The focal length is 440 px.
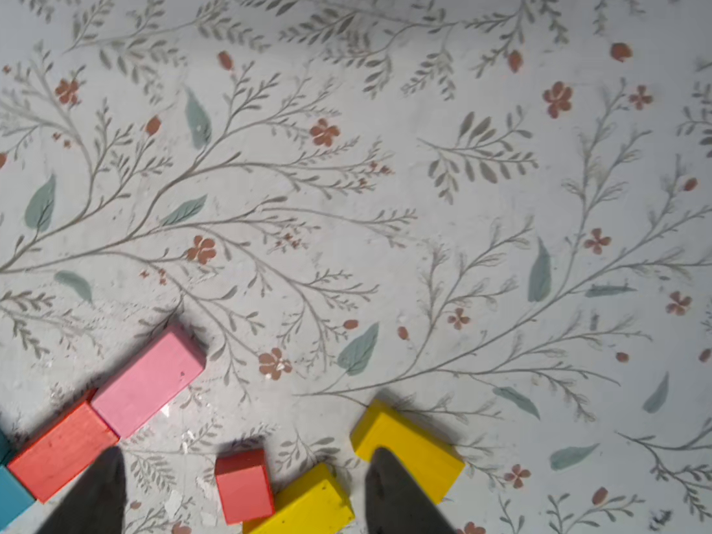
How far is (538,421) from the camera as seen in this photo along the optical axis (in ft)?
1.012

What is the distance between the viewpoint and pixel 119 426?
22.7 centimetres

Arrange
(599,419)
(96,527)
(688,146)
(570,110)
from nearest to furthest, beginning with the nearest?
(96,527) < (570,110) < (688,146) < (599,419)

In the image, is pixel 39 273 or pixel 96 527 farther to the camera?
pixel 39 273

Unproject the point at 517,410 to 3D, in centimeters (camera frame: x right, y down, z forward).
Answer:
(9.1, 7.9, 30.3)

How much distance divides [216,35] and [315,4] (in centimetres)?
5.4

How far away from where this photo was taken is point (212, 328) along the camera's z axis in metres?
0.243

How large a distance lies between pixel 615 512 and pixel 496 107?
0.820 feet

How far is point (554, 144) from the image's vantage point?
0.271 meters

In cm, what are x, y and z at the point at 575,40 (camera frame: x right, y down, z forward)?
(11.4, -11.5, 26.1)

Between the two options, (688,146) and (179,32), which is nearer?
(179,32)

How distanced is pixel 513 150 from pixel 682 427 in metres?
0.196

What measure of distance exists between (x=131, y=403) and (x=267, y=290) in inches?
3.74

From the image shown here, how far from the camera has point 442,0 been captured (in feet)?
0.778

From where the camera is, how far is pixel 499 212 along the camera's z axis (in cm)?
27.2

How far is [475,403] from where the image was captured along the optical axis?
0.295 m

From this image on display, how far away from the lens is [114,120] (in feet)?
0.670

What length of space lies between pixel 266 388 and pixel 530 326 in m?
0.159

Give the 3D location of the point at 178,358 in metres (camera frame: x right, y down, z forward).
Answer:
(-0.097, 0.047, 0.227)

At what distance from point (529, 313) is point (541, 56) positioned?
0.135 metres

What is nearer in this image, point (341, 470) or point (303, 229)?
point (303, 229)

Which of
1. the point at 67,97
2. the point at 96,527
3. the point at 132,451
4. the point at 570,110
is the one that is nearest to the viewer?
the point at 96,527

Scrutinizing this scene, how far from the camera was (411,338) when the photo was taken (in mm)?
276
